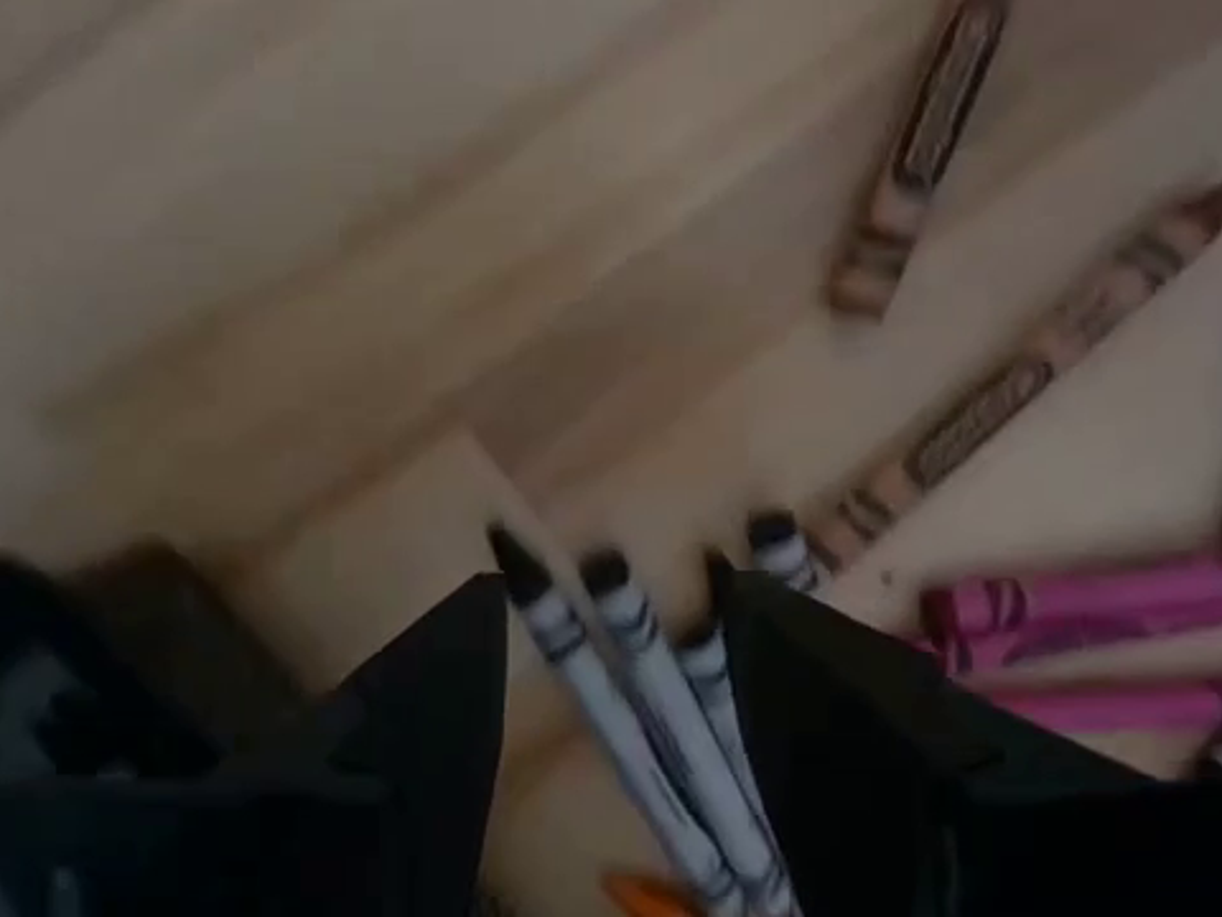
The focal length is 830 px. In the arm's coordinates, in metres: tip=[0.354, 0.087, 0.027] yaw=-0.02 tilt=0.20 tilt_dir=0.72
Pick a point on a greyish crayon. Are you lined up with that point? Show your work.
Greyish crayon: pixel (553, 622)
Going straight down, the gripper lands at: (586, 543)
Gap right in the picture ≈ -0.006 m
Gap up in the picture ≈ -0.013 m
Picture right, in the arm's axes = (cos(yaw), sin(yaw)) = (cos(-0.02), sin(-0.02)) = (1.000, -0.020)
Picture up, in the arm's axes = (-sin(yaw), cos(yaw)) = (0.020, 1.000)
Move = gap right · picture right + gap up · picture up = -0.006 · (1.000, -0.020) + (-0.013) · (0.020, 1.000) = (-0.006, -0.013) m
Goal = tip + move = (0.354, 0.087) + (-0.006, -0.013) = (0.348, 0.074) m
Distance to move = √((-0.006)² + (-0.013)²) = 0.014 m
Lined up (within 0.02 m)? 0.014 < 0.02, so yes
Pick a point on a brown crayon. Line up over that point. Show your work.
Brown crayon: pixel (1118, 289)
Going straight down, the gripper lands at: (586, 543)
Gap right in the picture ≈ 0.089 m
Gap up in the picture ≈ 0.041 m
Picture right, in the arm's axes = (cos(yaw), sin(yaw)) = (cos(-0.02), sin(-0.02)) = (1.000, -0.020)
Picture up, in the arm's axes = (-sin(yaw), cos(yaw)) = (0.020, 1.000)
Move = gap right · picture right + gap up · picture up = 0.089 · (1.000, -0.020) + 0.041 · (0.020, 1.000) = (0.090, 0.039) m
Goal = tip + move = (0.354, 0.087) + (0.090, 0.039) = (0.444, 0.126) m
Distance to move = √(0.090² + 0.039²) = 0.098 m
Already lined up (within 0.02 m)? 0.098 ≥ 0.02, so no
